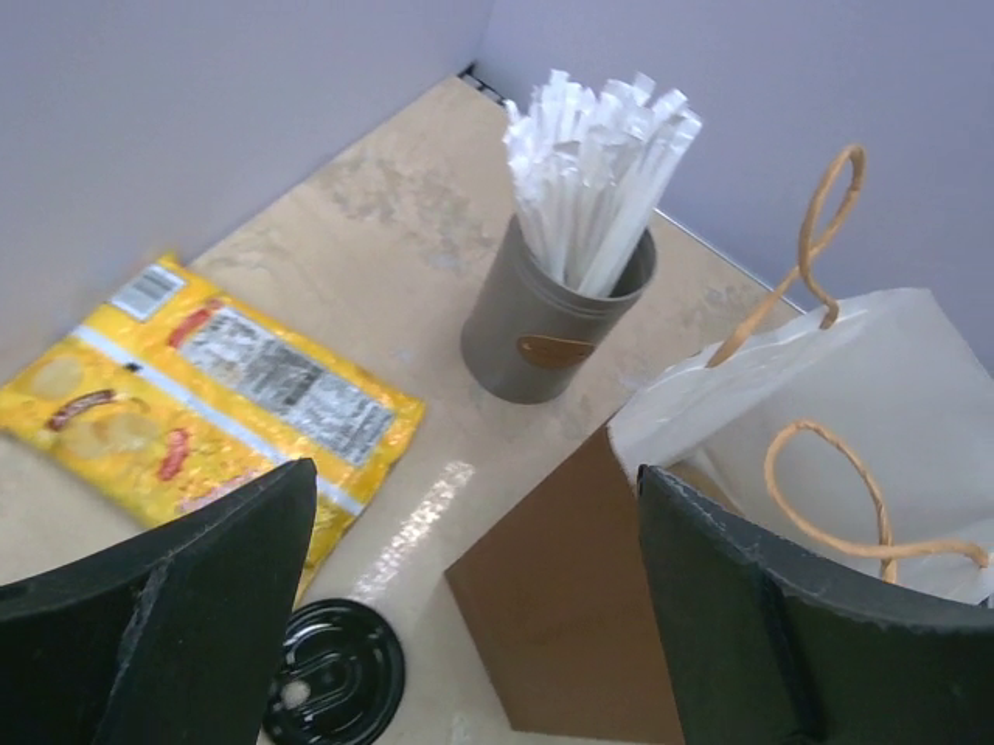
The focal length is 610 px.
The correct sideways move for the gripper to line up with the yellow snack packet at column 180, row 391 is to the left.
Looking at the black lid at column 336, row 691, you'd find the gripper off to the right in this shot.
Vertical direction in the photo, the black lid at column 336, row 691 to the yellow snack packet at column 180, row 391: up.
